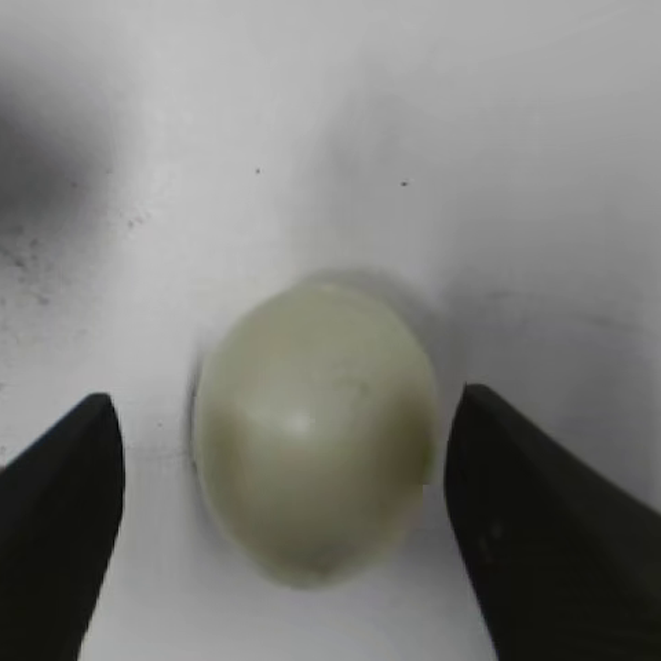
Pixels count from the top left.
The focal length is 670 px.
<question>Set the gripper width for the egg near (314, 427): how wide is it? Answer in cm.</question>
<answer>5.5</answer>
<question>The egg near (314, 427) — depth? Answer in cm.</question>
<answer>11.8</answer>
